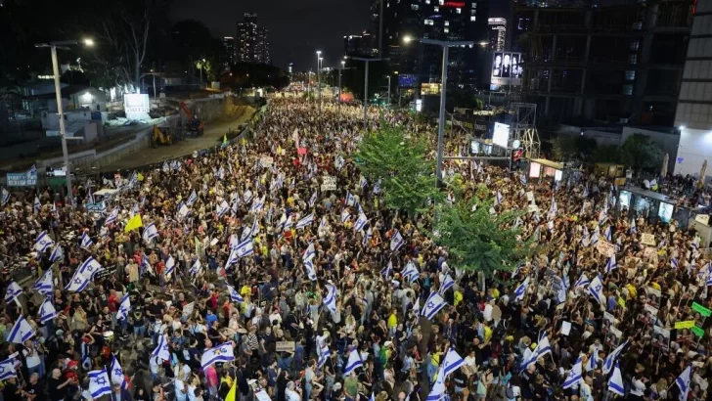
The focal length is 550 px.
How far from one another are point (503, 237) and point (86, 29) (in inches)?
2009

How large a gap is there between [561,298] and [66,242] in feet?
49.7

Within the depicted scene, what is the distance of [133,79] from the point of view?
201 ft

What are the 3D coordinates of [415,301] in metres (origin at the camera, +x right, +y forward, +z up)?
(1.55, 14.39, -2.65)

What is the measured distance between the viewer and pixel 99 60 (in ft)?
182

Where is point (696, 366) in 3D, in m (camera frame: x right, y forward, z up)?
(7.12, 11.50, -3.46)

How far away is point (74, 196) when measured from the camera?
23.4 m

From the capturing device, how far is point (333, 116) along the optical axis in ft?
207

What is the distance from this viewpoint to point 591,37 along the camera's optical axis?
62625mm

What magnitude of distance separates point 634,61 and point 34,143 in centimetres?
5962

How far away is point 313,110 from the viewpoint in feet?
249

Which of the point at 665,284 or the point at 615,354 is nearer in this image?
the point at 615,354

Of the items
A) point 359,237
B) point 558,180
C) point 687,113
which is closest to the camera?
point 359,237

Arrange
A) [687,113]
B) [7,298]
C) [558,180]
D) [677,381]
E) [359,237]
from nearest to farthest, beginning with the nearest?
1. [677,381]
2. [7,298]
3. [359,237]
4. [558,180]
5. [687,113]

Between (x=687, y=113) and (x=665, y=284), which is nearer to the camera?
(x=665, y=284)

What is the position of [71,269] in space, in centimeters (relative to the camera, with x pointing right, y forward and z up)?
(-802, 1555, -195)

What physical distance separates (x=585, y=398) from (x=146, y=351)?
9.52 metres

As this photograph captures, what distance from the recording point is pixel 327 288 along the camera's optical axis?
529 inches

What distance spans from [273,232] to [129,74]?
47.8 m

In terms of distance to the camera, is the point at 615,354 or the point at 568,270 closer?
the point at 615,354

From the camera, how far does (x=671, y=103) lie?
195 ft

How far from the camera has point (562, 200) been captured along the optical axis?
2533 centimetres

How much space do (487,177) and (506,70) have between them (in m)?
16.1
